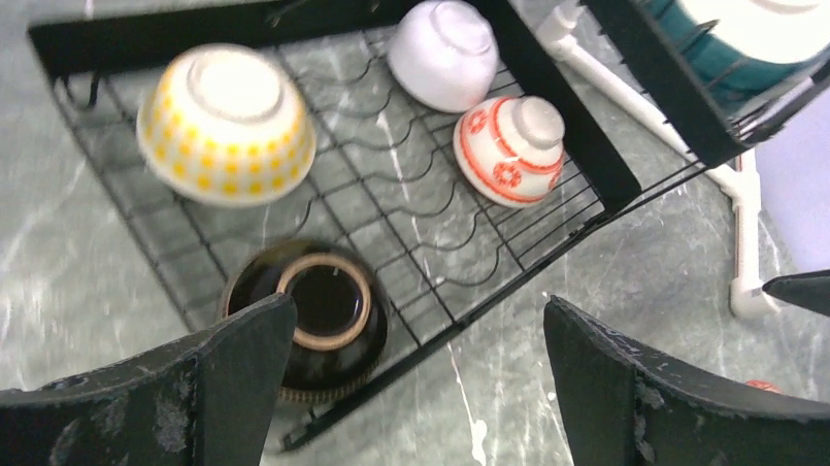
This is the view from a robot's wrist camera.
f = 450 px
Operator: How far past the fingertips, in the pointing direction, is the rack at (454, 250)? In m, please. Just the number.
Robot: 0.175
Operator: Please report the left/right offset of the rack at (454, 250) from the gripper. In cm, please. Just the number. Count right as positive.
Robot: +2.1
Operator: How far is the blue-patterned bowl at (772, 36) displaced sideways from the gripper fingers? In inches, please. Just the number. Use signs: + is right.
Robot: +6.6
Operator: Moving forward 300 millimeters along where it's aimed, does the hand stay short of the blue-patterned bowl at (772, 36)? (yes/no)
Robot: no
